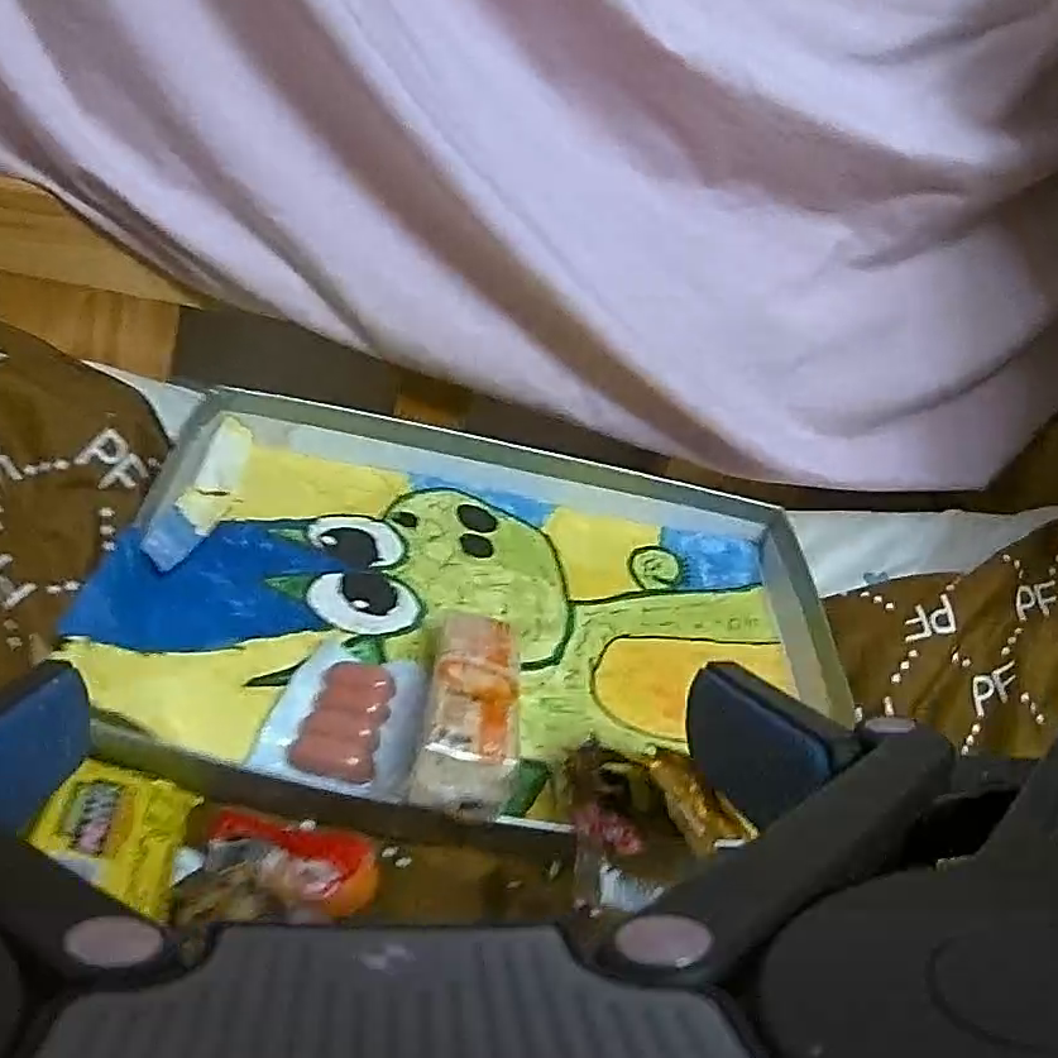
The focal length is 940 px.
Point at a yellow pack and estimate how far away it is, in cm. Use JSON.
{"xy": [111, 829], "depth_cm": 29.8}
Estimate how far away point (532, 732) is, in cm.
41.0
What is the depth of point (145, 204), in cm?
50.7
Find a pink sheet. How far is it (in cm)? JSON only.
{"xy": [382, 8], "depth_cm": 48.4}
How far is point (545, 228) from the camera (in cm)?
51.8
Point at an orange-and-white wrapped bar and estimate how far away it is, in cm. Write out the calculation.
Pixel: (470, 709)
Edge pixels: (426, 706), (519, 724)
Size in the image = sqrt((519 - 426)^2 + (724 - 706)^2) = 95 px
Real size ≈ 3.6 cm
Depth = focal length * real size / size in the image = 940 * 3.6 / 95 = 35.6 cm
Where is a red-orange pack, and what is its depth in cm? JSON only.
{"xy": [306, 853], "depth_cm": 31.9}
